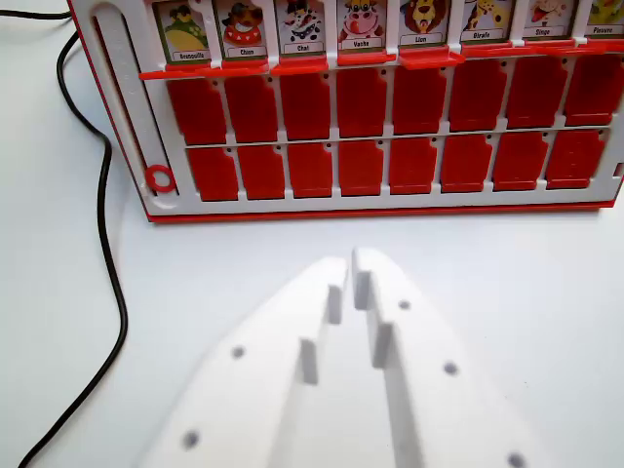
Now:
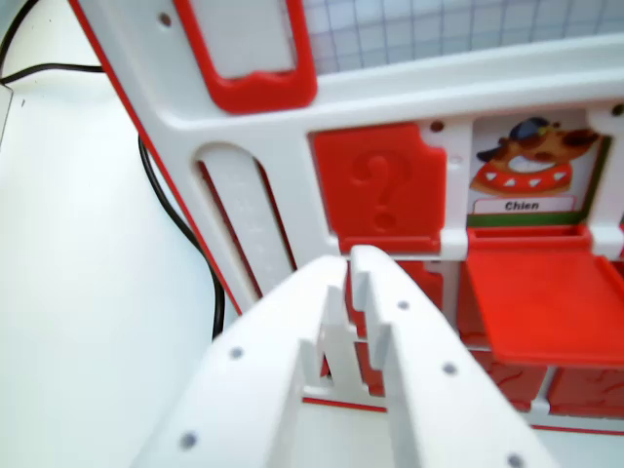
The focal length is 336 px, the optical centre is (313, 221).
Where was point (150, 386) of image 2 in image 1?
[49, 226]
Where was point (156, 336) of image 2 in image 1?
[57, 194]
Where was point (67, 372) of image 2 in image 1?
out of view
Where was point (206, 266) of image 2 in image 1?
[101, 146]
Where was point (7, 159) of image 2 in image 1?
out of view
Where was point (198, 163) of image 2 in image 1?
[93, 18]
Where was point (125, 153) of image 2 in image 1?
[41, 74]
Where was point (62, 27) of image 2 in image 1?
out of view
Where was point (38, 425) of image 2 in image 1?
out of view
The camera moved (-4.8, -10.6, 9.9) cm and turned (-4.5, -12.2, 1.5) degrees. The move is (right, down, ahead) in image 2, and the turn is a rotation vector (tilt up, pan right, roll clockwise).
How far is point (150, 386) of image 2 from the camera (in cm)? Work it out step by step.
Match in image 1: (49, 226)
Lens distortion: small
With the camera's turn undone = (49, 226) rotated by (4.5, 12.2, -1.5) degrees = (149, 206)
Disparity in y = 206 - 386 = -180 px
Pixels from centre = 206 - 221 = -15 px
Depth = (focal length · move down - pixels from centre · move ahead) / disparity = (336 · (-10.6) - (-15) · 9.9) / (-180) = (-3561.6 - (-148.5)) / (-180) = -3413.1 / (-180) = 19.0 cm
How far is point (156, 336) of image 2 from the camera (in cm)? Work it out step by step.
Match in image 1: (57, 194)
Lens distortion: small
With the camera's turn undone = (57, 194) rotated by (4.5, 12.2, -1.5) degrees = (153, 177)
Disparity in y = 177 - 336 = -159 px
Pixels from centre = 177 - 221 = -44 px
Depth = (focal length · move down - pixels from centre · move ahead) / disparity = (336 · (-10.6) - (-44) · 9.9) / (-159) = (-3561.6 - (-435.6)) / (-159) = -3126 / (-159) = 19.7 cm
